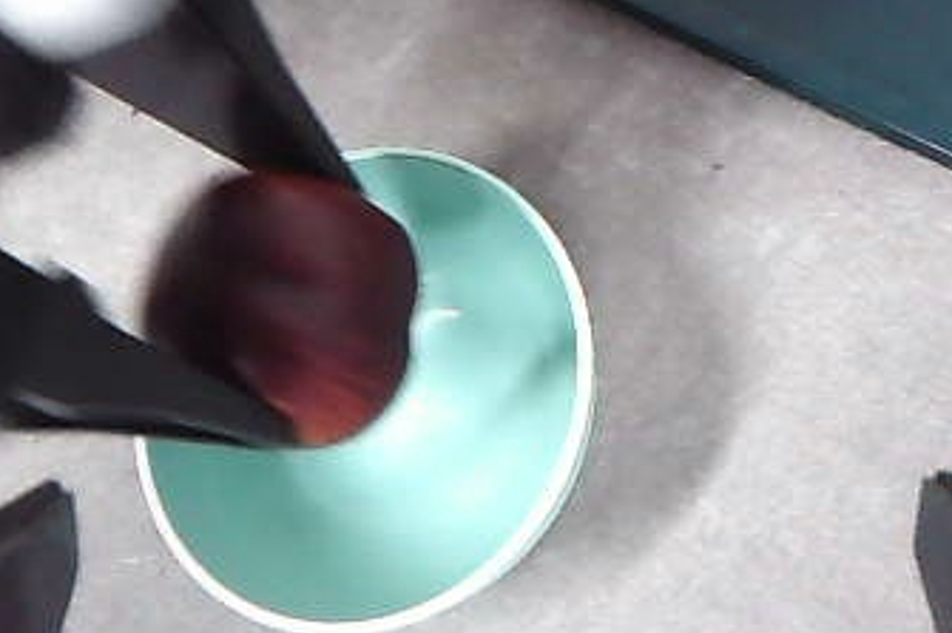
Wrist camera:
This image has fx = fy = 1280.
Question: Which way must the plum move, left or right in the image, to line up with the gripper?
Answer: right

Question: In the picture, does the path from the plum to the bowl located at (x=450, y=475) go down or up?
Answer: down

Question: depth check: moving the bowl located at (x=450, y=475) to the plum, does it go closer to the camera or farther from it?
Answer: closer

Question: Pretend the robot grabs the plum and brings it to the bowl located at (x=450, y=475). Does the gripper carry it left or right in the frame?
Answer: right

